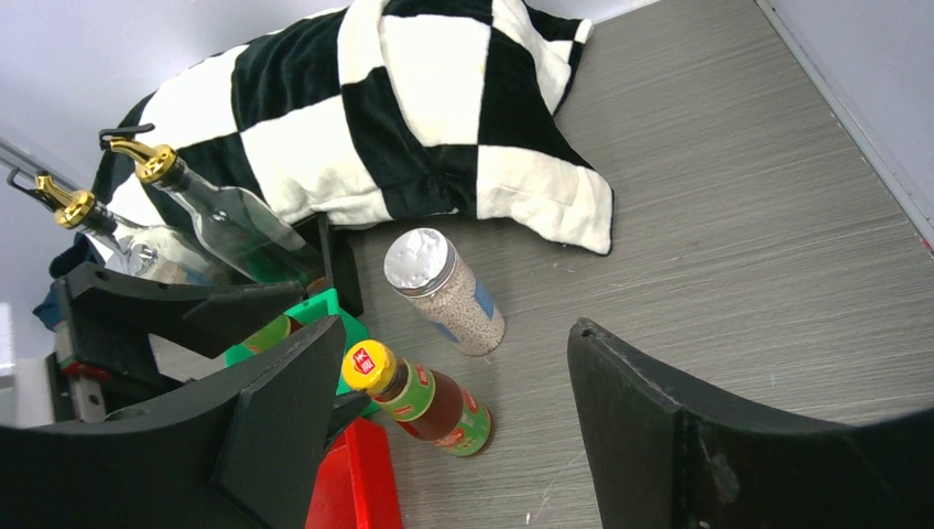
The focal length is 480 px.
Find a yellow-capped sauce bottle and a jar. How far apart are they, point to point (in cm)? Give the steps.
Yellow-capped sauce bottle: pixel (423, 399), depth ≈ 32.8 cm
Jar: pixel (430, 274), depth ≈ 36.1 cm
Difference in the image plane ≈ 8.5 cm
Depth difference = 36.1 − 32.8 = 3.3 cm
Distance = √(difference in the image plane² + depth difference²) = √(8.5² + 3.3²) = 9.1 cm
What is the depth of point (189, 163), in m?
0.536
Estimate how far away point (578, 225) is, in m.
0.461
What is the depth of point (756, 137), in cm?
48.4
